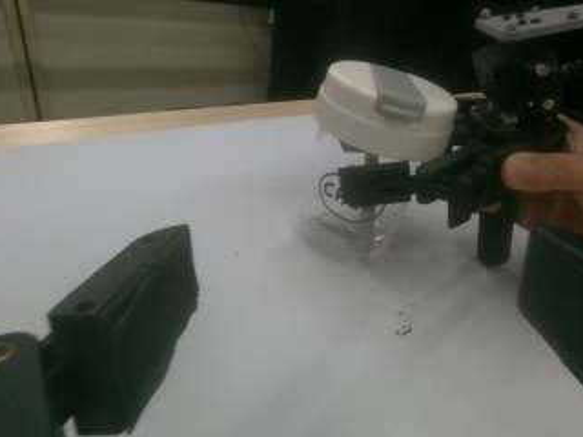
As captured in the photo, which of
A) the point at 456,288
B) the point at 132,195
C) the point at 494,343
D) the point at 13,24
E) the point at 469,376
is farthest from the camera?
the point at 13,24

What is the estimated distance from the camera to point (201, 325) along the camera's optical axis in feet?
0.692

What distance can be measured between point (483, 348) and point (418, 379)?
0.053 m

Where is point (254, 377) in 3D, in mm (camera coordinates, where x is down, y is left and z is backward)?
(76, 17, -188)

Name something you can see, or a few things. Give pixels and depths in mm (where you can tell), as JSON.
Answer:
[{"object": "clear jar", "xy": [356, 213]}, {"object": "fat white lid", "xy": [387, 108], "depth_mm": 197}]

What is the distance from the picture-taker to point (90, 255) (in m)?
0.243

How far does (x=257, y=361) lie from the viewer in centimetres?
19.6

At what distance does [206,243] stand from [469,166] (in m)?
0.169

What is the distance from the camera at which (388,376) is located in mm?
199

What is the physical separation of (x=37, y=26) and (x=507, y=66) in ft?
4.741

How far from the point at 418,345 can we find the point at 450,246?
0.378ft

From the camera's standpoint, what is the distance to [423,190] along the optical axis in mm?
211

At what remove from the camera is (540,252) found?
0.083m

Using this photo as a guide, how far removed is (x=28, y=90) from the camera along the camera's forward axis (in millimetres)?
1301

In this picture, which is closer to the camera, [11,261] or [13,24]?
[11,261]

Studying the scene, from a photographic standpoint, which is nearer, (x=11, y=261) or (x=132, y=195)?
(x=11, y=261)

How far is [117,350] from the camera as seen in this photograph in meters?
0.063

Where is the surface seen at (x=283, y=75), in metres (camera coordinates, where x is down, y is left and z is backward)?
(-0.590, 0.031, -1.636)
